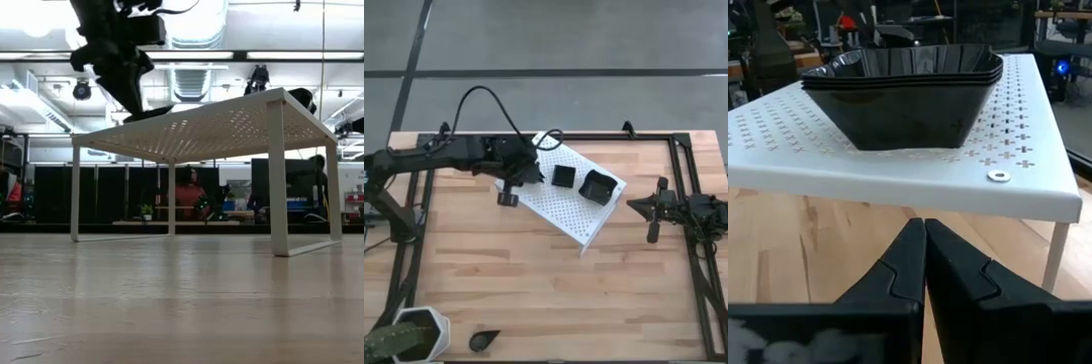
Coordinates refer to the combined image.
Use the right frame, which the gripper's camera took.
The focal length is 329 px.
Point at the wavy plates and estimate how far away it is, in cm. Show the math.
Pixel: (901, 90)
Edge pixels: (812, 99), (987, 96)
Apparent size = √((987 - 812)² + (99 - 96)²) = 175 px
True size ≈ 7.6 cm
Distance = focal length × true size / apparent size = 329 × 7.6 / 175 = 14.3 cm
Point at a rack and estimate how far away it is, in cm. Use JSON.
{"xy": [760, 141], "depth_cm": 18.9}
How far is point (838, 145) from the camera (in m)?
0.177
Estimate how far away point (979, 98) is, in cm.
13.6
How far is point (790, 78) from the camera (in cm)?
66.0
